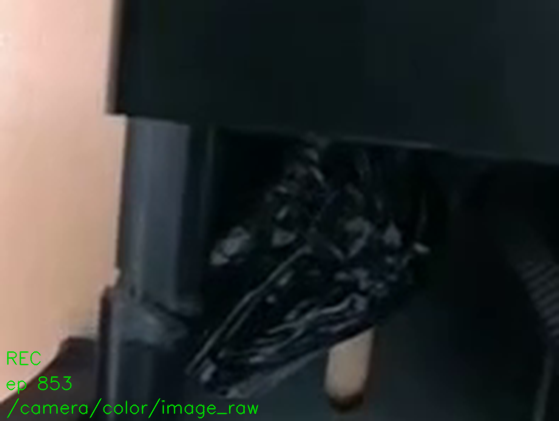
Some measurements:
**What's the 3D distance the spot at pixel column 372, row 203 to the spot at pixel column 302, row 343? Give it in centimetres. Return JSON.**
{"estimate_cm": 1.7}

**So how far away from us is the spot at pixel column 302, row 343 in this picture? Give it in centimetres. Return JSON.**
{"estimate_cm": 9.9}

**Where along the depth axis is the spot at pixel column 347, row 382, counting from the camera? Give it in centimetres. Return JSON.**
{"estimate_cm": 10.7}

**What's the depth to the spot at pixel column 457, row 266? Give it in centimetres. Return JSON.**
{"estimate_cm": 10.5}

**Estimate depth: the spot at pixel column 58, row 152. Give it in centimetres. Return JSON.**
{"estimate_cm": 10.2}

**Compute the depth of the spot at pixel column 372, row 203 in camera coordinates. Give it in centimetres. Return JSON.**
{"estimate_cm": 9.8}

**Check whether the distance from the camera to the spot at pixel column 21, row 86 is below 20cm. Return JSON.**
{"estimate": true}

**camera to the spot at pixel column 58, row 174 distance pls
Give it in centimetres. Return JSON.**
{"estimate_cm": 10.3}

